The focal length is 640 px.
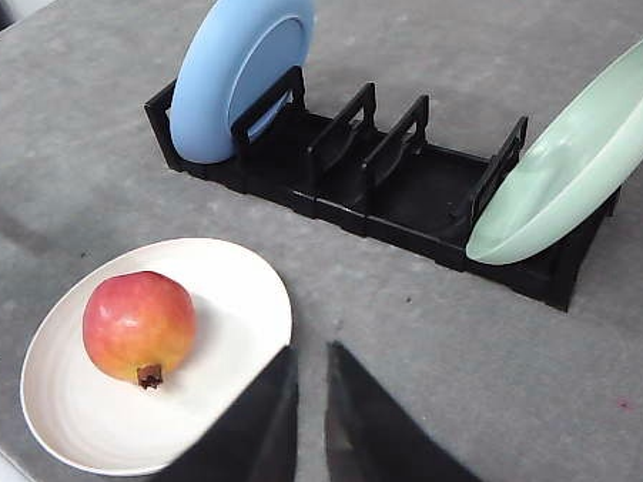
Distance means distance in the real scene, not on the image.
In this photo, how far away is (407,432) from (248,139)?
1.710 ft

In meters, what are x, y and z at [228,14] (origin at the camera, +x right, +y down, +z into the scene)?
(-0.071, -0.172, 0.484)

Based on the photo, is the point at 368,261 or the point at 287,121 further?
the point at 287,121

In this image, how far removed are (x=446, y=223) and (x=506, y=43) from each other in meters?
0.287

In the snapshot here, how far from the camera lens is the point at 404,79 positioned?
27.52 inches

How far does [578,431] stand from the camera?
41.3 centimetres

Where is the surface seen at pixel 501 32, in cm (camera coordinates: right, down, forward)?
(20.5, -23.9, 73.2)

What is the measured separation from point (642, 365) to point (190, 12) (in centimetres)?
71.5

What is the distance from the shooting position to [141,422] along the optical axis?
1.502 feet

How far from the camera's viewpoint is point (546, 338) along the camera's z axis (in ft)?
1.508

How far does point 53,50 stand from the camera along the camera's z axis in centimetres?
86.1

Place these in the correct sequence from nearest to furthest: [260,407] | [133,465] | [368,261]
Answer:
[260,407] → [133,465] → [368,261]

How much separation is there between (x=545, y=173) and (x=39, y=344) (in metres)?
0.420

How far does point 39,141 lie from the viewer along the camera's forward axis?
2.352 feet

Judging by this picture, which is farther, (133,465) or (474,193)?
(474,193)

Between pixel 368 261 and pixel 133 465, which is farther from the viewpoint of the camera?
pixel 368 261

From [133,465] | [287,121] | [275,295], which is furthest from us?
[287,121]

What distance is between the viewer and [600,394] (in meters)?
0.427

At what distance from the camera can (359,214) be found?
0.539 meters

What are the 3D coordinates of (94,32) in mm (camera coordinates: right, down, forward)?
(-314, -290, 881)

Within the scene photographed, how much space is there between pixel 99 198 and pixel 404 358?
0.350 meters

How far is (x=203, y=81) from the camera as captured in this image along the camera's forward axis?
0.499 metres

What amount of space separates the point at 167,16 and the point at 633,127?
70.2 cm
